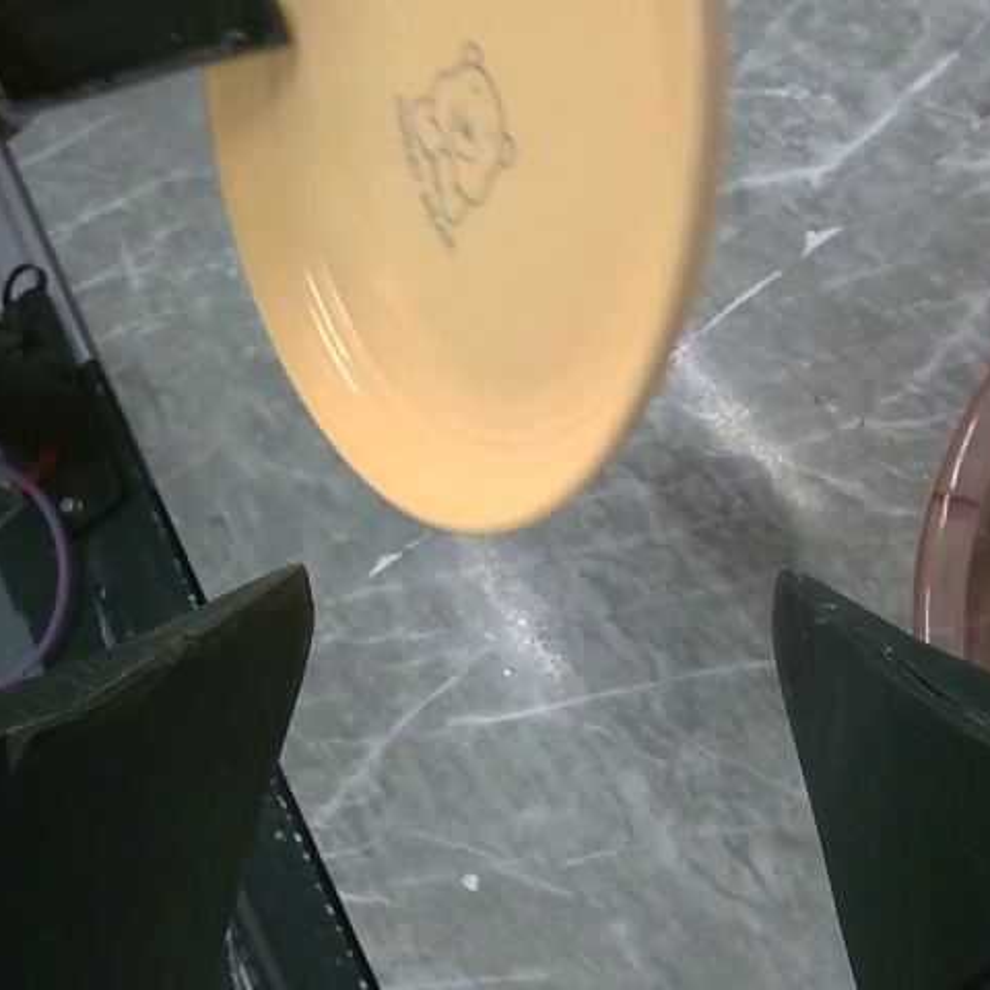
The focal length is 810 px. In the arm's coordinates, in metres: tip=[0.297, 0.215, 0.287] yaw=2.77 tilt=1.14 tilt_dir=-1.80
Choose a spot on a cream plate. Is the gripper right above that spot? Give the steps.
Cream plate: pixel (471, 184)
Where the gripper would land: (727, 655)
Error right in the picture ≈ -0.026 m
Error up in the picture ≈ 0.106 m
Picture right, in the arm's axes = (cos(yaw), sin(yaw)) = (cos(2.77), sin(2.77)) = (-0.932, 0.363)
Picture up, in the arm's axes = (-sin(yaw), cos(yaw)) = (-0.363, -0.932)
Move = error right × picture right + error up × picture up = -0.026 × (-0.932, 0.363) + 0.106 × (-0.363, -0.932) = (-0.014, -0.108) m
Target = tip + move = (0.297, 0.215) + (-0.014, -0.108) = (0.283, 0.107) m
Length of the move = √((-0.014)² + (-0.108)²) = 0.109 m
Lined up (within 0.02 m)? 0.109 ≥ 0.02, so no
